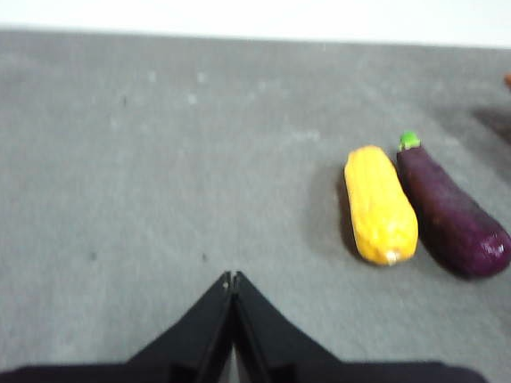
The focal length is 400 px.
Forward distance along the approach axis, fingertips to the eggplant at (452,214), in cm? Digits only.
14.4
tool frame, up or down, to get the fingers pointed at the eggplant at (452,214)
down
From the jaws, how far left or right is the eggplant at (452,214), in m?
0.151 right
